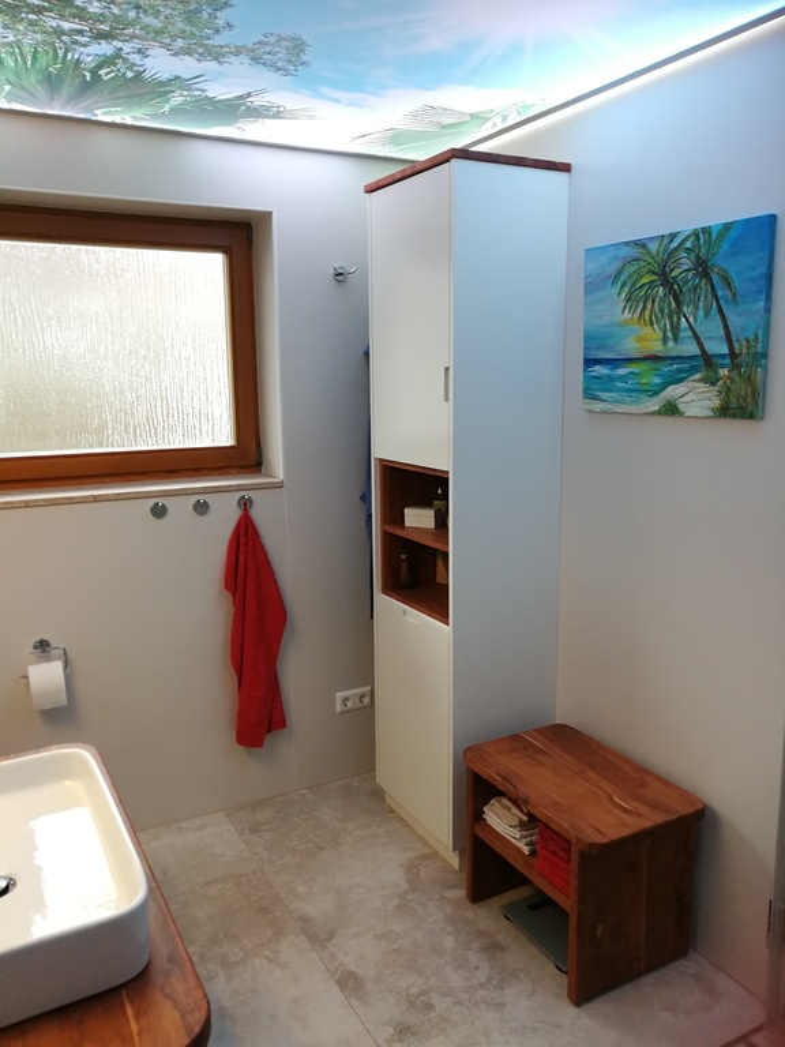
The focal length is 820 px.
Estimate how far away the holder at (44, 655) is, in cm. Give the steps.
Edge pixels: (21, 676), (65, 649)
Actual size ≈ 16.5 cm
Size in pixels = √((65 − 21)² + (676 − 649)²) = 52 px
Distance from the camera = focal length × actual size / size in pixels = 820 × 16.5 / 52 = 260.2 cm
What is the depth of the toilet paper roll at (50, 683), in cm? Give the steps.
Edge pixels: (44, 661), (50, 709)
Actual size ≈ 15.2 cm
Size in pixels = √((50 − 44)² + (709 − 661)²) = 48 px
Distance from the camera = focal length × actual size / size in pixels = 820 × 15.2 / 48 = 259.7 cm
